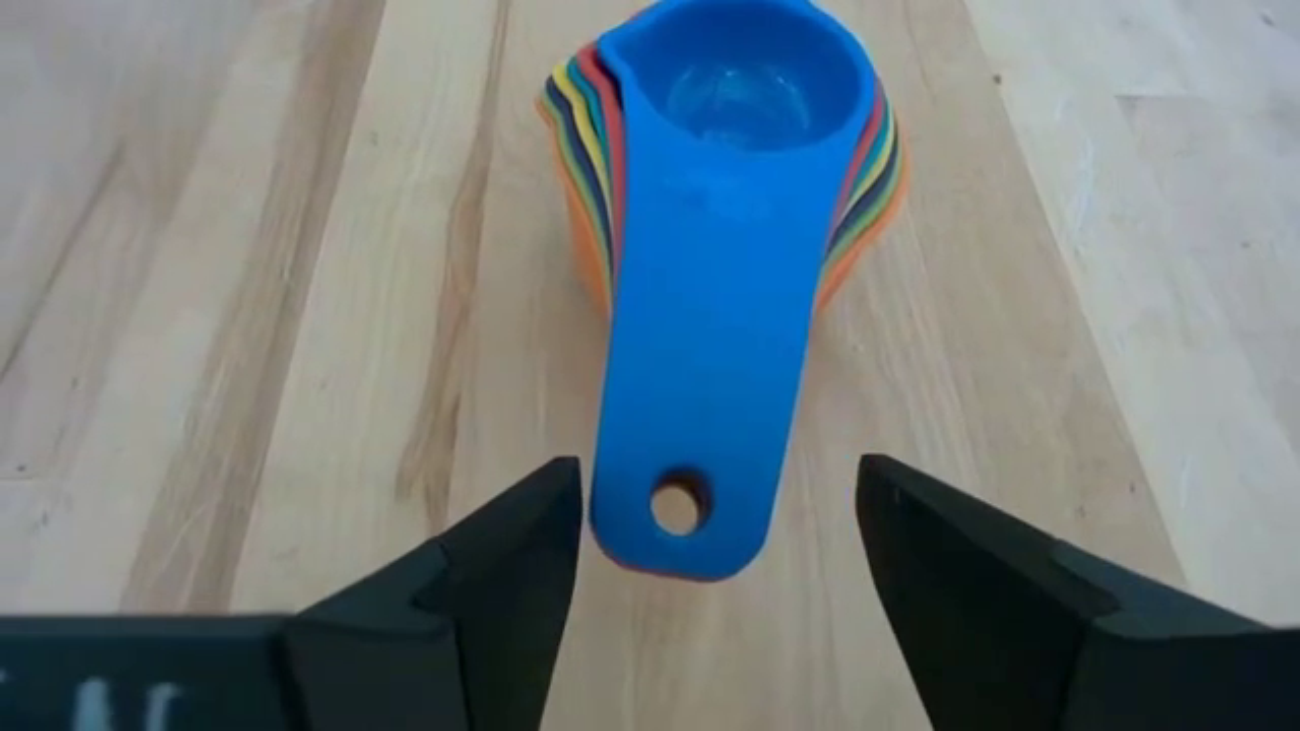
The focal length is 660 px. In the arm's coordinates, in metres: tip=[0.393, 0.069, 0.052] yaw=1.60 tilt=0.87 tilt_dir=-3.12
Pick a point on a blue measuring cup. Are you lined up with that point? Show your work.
Blue measuring cup: pixel (742, 74)
Where the gripper would land if lowered straight down: (714, 484)
Offset right in the picture ≈ 0.009 m
Offset up in the picture ≈ 0.087 m
Picture right, in the arm's axes = (cos(yaw), sin(yaw)) = (cos(1.60), sin(1.60)) = (-0.029, 1.000)
Picture up, in the arm's axes = (-sin(yaw), cos(yaw)) = (-1.000, -0.029)
Move = offset right · picture right + offset up · picture up = 0.009 · (-0.029, 1.000) + 0.087 · (-1.000, -0.029) = (-0.087, 0.006) m
New position = tip + move = (0.393, 0.069) + (-0.087, 0.006) = (0.306, 0.075) m
Length of the move = √((-0.087)² + 0.006²) = 0.087 m
Lined up (within 0.02 m)? 0.087 ≥ 0.02, so no
